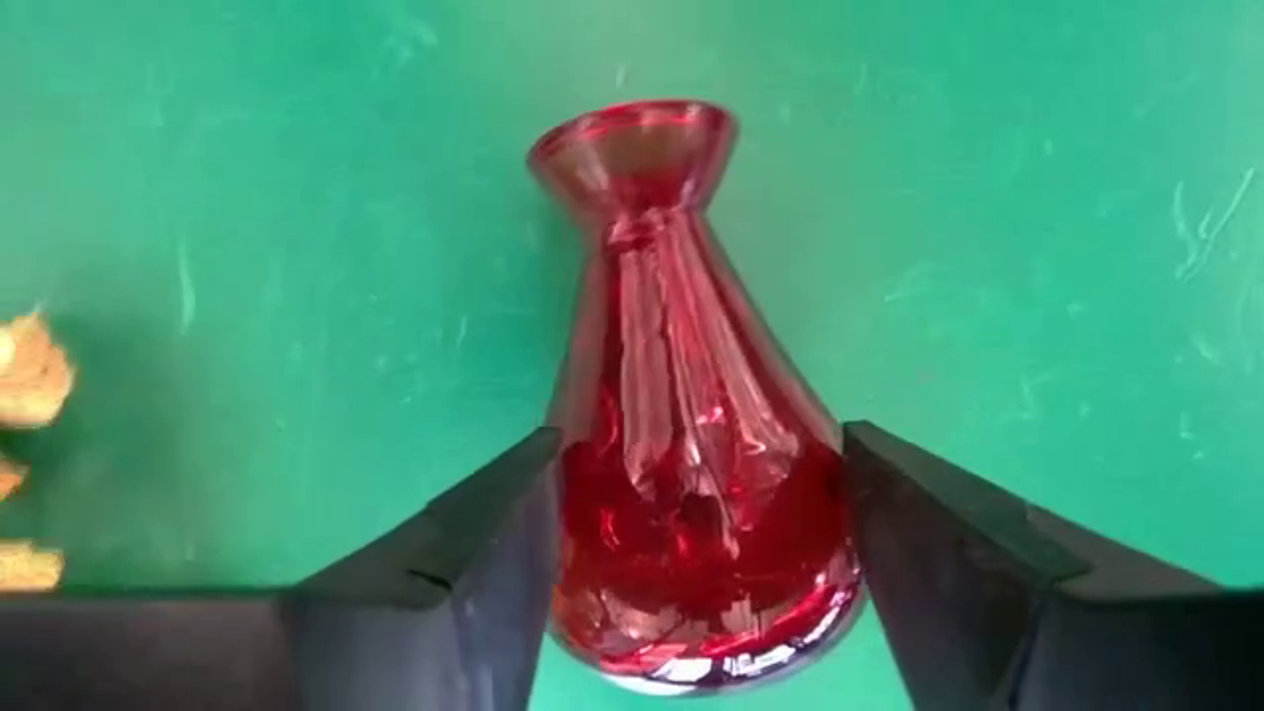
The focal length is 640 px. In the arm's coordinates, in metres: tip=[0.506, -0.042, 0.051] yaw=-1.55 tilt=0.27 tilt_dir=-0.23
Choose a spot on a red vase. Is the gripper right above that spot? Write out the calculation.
Red vase: pixel (708, 591)
Going straight down, the gripper lands at: (688, 458)
Gap right in the picture ≈ 0.001 m
Gap up in the picture ≈ -0.015 m
Picture right, in the arm's axes = (cos(yaw), sin(yaw)) = (cos(-1.55), sin(-1.55)) = (0.021, -1.000)
Picture up, in the arm's axes = (-sin(yaw), cos(yaw)) = (1.000, 0.021)
Move = gap right × picture right + gap up × picture up = 0.001 × (0.021, -1.000) + (-0.015) × (1.000, 0.021) = (-0.015, -0.001) m
Goal = tip + move = (0.506, -0.042) + (-0.015, -0.001) = (0.491, -0.043) m
Length of the move = √((-0.015)² + (-0.001)²) = 0.015 m
Lined up (within 0.02 m)? 0.015 < 0.02, so yes
